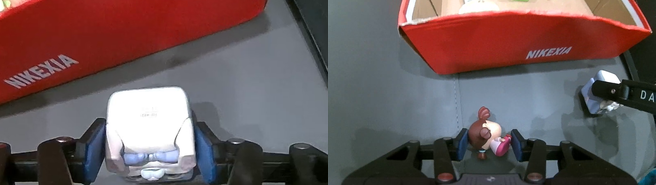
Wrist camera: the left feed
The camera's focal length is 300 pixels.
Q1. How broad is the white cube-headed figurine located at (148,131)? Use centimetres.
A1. ~3.7 centimetres

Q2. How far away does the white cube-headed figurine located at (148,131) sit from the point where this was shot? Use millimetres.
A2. ~120 millimetres

